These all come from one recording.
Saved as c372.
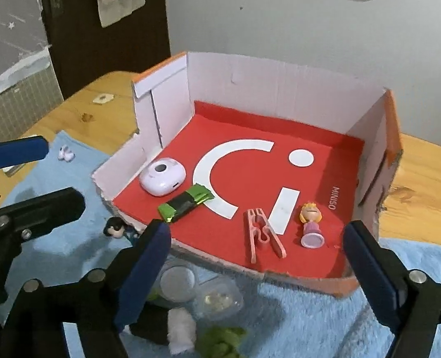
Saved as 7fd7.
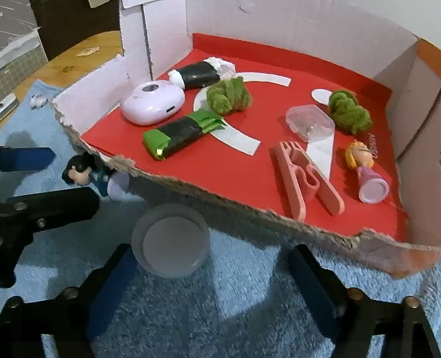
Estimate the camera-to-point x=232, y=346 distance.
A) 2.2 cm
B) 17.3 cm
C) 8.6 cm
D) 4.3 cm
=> C)
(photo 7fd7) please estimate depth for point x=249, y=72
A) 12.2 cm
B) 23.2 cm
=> B)
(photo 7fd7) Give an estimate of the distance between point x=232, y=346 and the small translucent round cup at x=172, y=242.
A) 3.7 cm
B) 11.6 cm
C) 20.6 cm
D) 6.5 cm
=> D)
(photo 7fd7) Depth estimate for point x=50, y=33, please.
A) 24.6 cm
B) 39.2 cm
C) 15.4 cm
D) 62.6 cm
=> D)
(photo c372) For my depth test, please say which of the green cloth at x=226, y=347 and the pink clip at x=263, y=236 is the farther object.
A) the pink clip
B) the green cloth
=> A)
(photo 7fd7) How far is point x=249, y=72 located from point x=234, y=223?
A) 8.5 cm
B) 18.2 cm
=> B)
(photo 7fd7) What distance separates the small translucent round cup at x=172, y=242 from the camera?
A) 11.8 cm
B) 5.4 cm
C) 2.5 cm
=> A)
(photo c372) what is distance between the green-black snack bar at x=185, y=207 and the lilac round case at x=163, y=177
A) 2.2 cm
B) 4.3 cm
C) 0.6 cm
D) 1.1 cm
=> B)
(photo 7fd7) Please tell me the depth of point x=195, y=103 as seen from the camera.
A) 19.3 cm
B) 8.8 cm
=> A)
